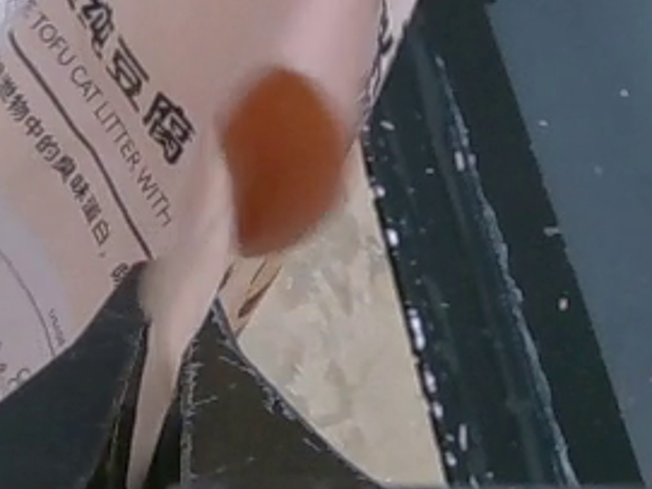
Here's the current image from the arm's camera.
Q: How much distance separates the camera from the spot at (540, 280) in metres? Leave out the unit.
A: 0.49
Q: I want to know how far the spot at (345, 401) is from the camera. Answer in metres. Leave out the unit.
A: 0.40
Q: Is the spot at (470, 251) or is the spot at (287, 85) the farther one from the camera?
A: spot at (470, 251)
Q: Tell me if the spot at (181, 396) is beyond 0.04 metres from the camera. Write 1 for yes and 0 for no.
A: 1
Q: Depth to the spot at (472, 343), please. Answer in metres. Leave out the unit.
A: 0.45
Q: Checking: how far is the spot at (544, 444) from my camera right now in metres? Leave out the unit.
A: 0.45
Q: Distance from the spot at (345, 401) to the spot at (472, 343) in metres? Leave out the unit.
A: 0.08
